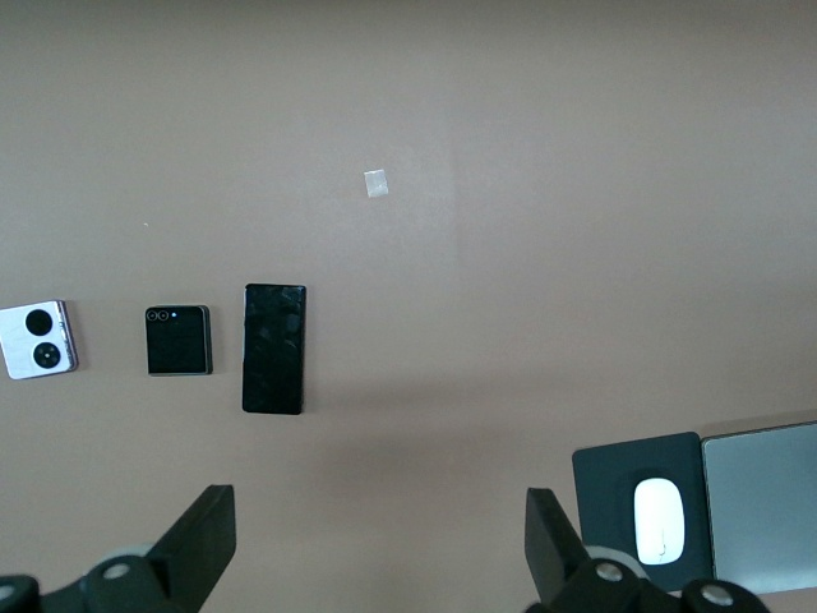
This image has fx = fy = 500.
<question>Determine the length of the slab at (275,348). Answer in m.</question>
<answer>about 0.156 meters</answer>
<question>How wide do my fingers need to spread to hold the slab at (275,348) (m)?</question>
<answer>about 0.073 meters</answer>
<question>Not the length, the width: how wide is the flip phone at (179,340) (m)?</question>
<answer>about 0.074 meters</answer>
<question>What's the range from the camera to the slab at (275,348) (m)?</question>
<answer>about 0.597 meters</answer>
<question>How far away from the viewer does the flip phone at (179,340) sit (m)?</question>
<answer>about 0.587 meters</answer>
